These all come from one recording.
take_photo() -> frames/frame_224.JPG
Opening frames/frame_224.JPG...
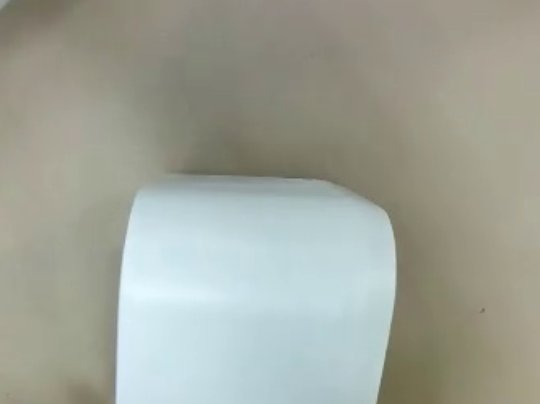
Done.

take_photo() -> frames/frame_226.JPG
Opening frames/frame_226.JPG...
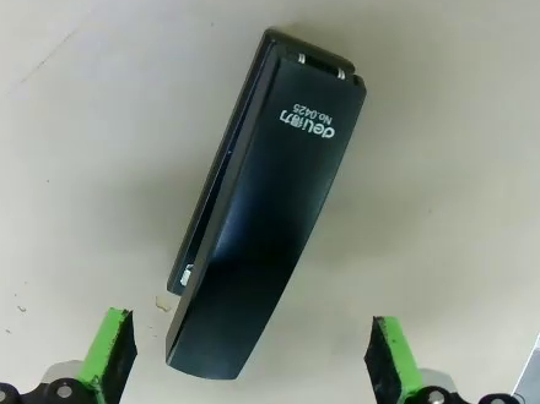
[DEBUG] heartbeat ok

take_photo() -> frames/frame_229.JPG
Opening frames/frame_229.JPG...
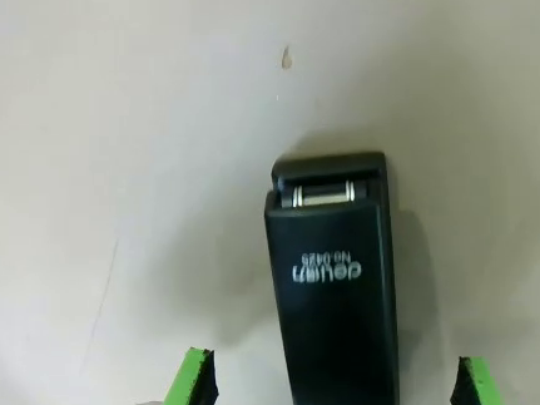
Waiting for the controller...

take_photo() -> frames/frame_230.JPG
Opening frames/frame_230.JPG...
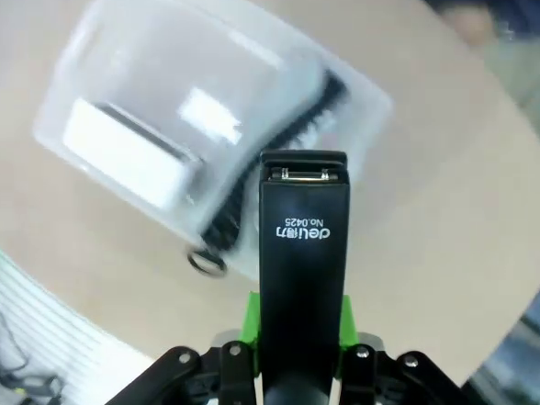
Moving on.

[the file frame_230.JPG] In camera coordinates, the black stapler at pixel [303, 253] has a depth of 10.1 cm.
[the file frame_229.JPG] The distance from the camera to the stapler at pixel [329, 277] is 10.7 cm.
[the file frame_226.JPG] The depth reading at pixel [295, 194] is 13.1 cm.
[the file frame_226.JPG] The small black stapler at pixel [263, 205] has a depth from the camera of 13.0 cm.
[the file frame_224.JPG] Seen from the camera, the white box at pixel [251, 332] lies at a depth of 9.8 cm.
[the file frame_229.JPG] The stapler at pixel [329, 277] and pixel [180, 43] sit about 7.8 cm from each other.
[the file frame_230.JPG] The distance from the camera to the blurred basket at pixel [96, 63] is 33.5 cm.
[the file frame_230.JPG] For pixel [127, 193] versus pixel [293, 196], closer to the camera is pixel [293, 196].
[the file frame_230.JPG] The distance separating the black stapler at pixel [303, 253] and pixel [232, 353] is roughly 4.1 cm.
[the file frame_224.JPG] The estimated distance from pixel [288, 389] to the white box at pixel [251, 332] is 1.3 cm.
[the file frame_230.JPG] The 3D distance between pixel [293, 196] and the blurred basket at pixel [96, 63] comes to 36.0 cm.
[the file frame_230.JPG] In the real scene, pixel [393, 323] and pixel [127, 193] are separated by 38.8 cm, point to point.
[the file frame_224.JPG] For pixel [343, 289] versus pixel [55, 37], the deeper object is pixel [55, 37].
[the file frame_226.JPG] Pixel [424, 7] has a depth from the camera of 14.1 cm.
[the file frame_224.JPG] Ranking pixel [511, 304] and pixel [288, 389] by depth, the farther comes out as pixel [511, 304].
